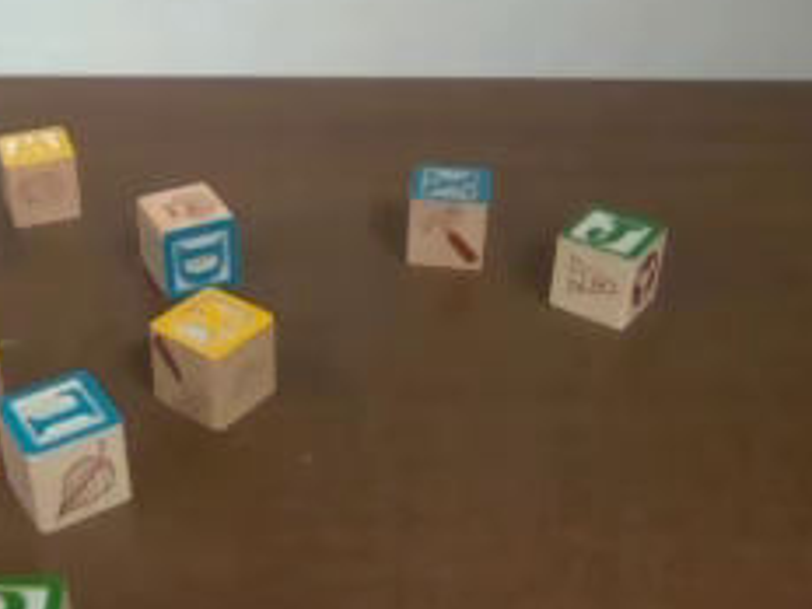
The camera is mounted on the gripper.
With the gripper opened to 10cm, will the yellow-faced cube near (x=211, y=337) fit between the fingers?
yes
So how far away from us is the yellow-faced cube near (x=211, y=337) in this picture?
Depth: 36.8cm.
